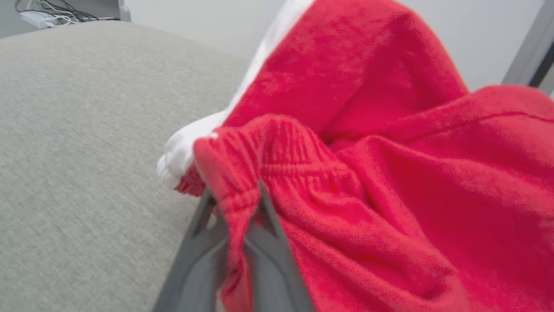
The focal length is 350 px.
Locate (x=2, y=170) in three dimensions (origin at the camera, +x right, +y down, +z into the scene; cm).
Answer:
(-19.7, 1.0, 22.3)

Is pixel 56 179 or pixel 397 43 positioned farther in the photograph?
pixel 56 179

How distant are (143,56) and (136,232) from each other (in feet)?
0.96

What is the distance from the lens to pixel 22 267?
0.17 m

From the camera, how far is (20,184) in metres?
0.22

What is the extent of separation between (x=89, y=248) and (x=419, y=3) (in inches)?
23.10

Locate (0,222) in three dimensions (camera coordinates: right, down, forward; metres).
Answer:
(-0.171, 0.041, 0.192)

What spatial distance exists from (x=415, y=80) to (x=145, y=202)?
0.17 meters

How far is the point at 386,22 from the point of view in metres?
0.15

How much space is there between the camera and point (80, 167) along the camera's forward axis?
234mm

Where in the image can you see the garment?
[459,255]

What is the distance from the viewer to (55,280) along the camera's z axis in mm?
168

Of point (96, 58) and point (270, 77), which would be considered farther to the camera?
point (96, 58)

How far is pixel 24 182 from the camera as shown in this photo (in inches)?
8.54

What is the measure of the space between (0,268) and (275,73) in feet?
0.59

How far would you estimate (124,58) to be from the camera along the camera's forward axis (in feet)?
1.32

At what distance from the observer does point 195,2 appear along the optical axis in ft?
2.72
